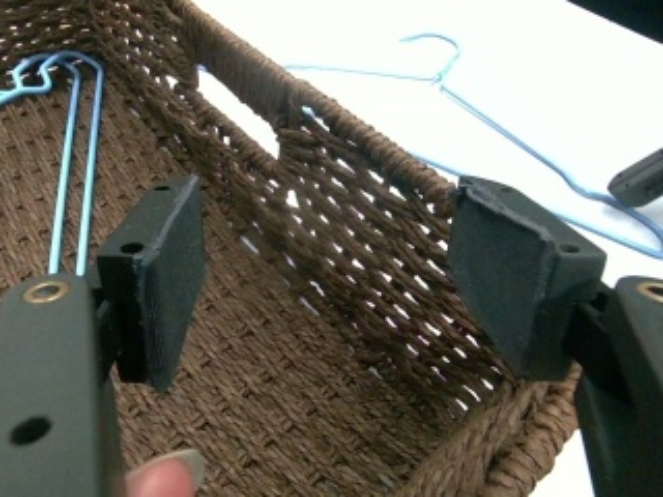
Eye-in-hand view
Which one's further back, the basket wall seen at column 357, row 145 or the spot at pixel column 94, row 208? Answer: The spot at pixel column 94, row 208 is the more distant one.
Find the depth of the spot at pixel column 626, row 442. Answer: Estimated at 2.7 in.
i need the depth for the spot at pixel column 601, row 210 Answer: Depth: 13.5 in.
Which sits in front relative to the camera, the spot at pixel column 117, row 129 or the spot at pixel column 657, row 98? Answer: The spot at pixel column 117, row 129 is closest.
Where along the depth axis is the spot at pixel column 537, row 344, counting from the camera? Answer: The camera is 3.4 in from the spot at pixel column 537, row 344.
Estimate the distance from the camera to the spot at pixel column 129, row 125. Answer: 12.3 in.
